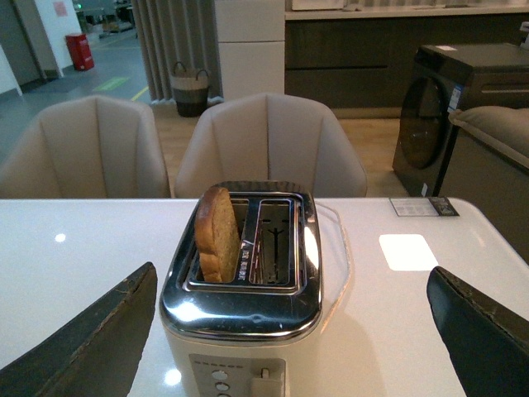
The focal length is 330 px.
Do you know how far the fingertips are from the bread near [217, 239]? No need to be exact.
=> 9in in a straight line.
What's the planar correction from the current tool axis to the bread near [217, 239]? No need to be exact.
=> Shift 2in to the left and 5in down.
